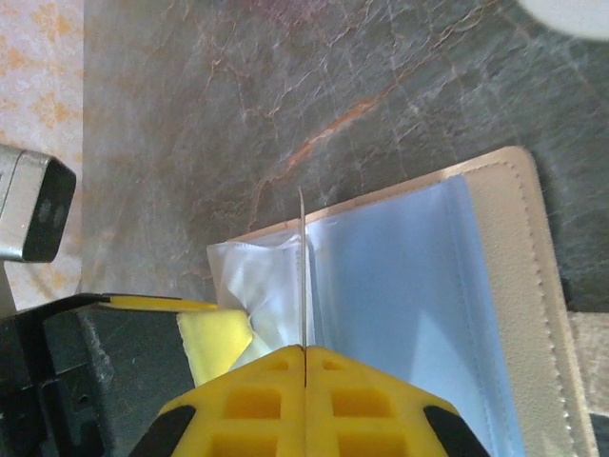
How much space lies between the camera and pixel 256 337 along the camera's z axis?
17.2 centimetres

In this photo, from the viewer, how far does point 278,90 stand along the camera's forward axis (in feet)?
0.573

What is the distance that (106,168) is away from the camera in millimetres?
445

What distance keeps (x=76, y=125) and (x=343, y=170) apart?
2.170 feet

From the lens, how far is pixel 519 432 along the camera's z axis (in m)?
0.095

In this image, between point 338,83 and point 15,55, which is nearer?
point 338,83

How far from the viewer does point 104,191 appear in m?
0.455

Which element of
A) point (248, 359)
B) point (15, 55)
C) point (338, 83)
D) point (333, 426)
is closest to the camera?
point (333, 426)

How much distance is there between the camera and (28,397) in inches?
4.83

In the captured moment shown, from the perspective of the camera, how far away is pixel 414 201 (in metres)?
0.118

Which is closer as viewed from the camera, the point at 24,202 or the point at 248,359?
the point at 24,202

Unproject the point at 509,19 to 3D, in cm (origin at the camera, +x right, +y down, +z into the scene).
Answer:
(5.2, -5.4, 9.6)

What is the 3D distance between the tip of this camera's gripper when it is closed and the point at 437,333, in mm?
43

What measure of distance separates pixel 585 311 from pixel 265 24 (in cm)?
17.7

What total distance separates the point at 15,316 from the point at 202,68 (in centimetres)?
17.7

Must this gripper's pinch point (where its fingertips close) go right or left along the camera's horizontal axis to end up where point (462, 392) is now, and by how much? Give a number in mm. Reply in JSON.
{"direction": "right", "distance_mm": 44}

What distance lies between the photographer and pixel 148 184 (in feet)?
1.053

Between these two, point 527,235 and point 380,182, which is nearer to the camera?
point 527,235

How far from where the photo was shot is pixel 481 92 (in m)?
0.102

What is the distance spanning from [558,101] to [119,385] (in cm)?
16.1

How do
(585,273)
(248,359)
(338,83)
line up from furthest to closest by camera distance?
(248,359) → (338,83) → (585,273)

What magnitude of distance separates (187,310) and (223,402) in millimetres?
91

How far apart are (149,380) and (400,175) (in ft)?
0.381

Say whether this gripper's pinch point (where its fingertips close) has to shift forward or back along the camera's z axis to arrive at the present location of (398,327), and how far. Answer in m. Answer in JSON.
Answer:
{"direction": "forward", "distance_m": 0.030}

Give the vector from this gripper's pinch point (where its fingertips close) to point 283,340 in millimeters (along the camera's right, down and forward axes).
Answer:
(-11, 15, 69)

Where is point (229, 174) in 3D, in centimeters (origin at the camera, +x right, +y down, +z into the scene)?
(-4.4, -2.9, 21.0)

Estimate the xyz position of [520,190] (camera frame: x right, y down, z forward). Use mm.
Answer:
(54, -9, 94)
